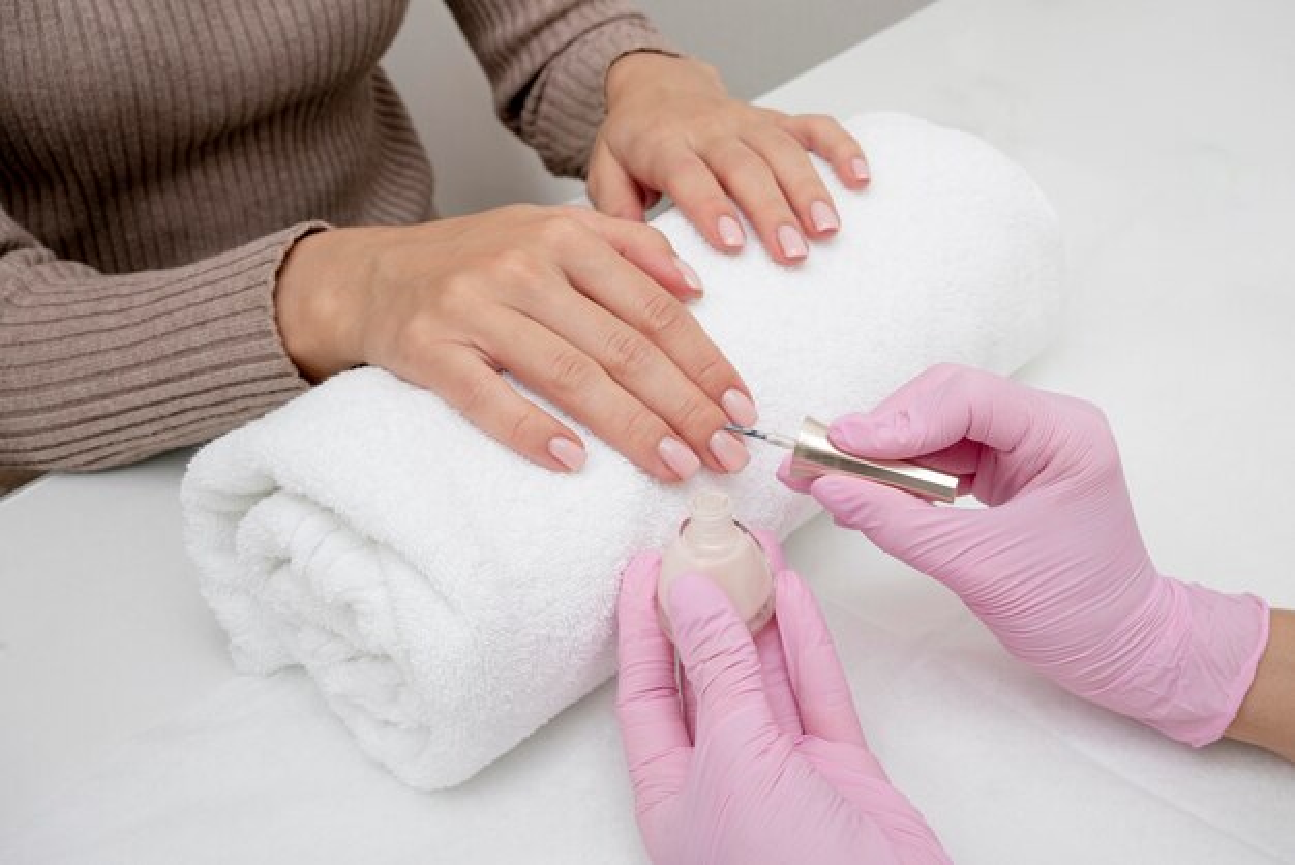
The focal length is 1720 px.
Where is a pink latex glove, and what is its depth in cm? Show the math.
Position in the image: (1049, 549)
Edge pixels: (880, 408), (1236, 706)
Span in the image = sqrt((1236 - 880)^2 + (706 - 408)^2) = 464 px
True span ≈ 15.2 cm
Depth = focal length * true span / span in the image = 1720 * 15.2 / 464 = 56.3 cm
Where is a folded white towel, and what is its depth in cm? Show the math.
Position in the image: (532, 549)
Edge pixels: (241, 667), (1047, 207)
Span in the image = sqrt((1047 - 241)^2 + (667 - 207)^2) = 928 px
True span ≈ 31.0 cm
Depth = focal length * true span / span in the image = 1720 * 31.0 / 928 = 57.5 cm
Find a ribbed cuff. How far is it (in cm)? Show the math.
Position in the image: (582, 92)
Edge pixels: (540, 156), (634, 15)
Span in the image = sqrt((634 - 540)^2 + (156 - 15)^2) = 169 px
True span ≈ 8.5 cm
Depth = focal length * true span / span in the image = 1720 * 8.5 / 169 = 86.5 cm
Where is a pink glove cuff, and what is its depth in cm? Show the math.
Position in the image: (1192, 663)
Edge pixels: (1147, 723), (1244, 594)
Span in the image = sqrt((1244 - 1147)^2 + (723 - 594)^2) = 161 px
True span ≈ 5.2 cm
Depth = focal length * true span / span in the image = 1720 * 5.2 / 161 = 55.6 cm
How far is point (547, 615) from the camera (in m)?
0.547
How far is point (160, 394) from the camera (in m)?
0.658
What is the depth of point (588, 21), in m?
0.863
